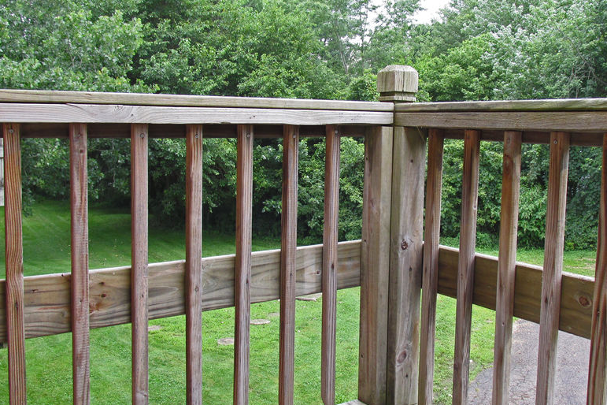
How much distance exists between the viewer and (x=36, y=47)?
355 inches

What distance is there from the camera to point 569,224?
11.6 m

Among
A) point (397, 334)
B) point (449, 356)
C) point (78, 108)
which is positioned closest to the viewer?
point (78, 108)

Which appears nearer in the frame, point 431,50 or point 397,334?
point 397,334

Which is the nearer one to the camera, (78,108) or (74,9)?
(78,108)

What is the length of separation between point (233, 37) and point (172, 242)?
4.84 meters

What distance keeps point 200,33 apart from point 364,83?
3.89 m

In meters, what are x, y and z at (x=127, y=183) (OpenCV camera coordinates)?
(-3.42, -0.37, 11.97)

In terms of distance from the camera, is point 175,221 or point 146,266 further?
point 175,221

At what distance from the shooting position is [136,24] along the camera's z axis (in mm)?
9753

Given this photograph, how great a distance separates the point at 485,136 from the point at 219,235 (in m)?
11.7

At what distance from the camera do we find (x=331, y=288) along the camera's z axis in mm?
2092

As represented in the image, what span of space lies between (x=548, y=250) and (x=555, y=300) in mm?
140

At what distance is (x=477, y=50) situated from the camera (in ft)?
48.0

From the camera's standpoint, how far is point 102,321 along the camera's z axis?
169cm

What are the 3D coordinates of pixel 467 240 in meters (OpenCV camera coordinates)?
(0.52, 0.12, 1.89)

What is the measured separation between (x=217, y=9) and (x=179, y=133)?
1276 cm

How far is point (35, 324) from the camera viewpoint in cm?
160

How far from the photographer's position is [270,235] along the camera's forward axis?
1277cm

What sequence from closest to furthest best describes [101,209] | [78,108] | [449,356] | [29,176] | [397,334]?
[78,108]
[397,334]
[449,356]
[29,176]
[101,209]

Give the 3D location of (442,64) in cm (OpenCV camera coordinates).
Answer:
(346, -345, 1470)

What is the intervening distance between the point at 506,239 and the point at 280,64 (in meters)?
11.6

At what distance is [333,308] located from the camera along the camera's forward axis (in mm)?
2112
